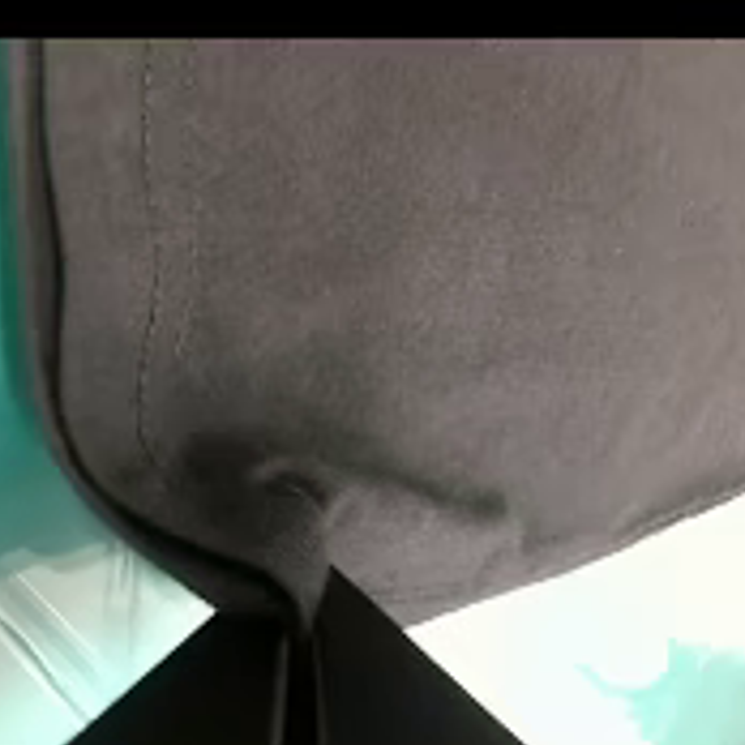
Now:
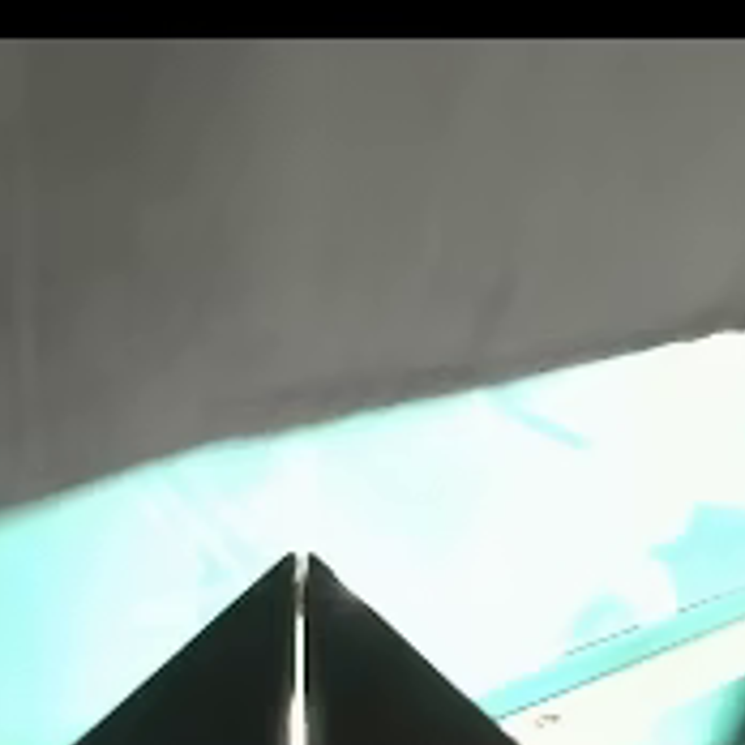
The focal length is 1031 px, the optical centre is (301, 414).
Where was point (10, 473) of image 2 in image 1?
out of view
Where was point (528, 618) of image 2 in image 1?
out of view
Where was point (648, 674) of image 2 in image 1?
out of view
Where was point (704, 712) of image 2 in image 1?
out of view
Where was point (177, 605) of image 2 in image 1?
out of view
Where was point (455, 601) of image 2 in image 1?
out of view
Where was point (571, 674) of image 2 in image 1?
out of view
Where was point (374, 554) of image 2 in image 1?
out of view
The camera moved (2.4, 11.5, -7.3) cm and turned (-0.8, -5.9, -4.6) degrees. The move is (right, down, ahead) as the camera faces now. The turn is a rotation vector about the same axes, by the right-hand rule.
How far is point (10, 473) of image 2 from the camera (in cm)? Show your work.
Same point in image 1: out of view, so can't triangulate
Depth: about 28.7 cm
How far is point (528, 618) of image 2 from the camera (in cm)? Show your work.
Same point in image 1: out of view, so can't triangulate
Depth: about 46.8 cm
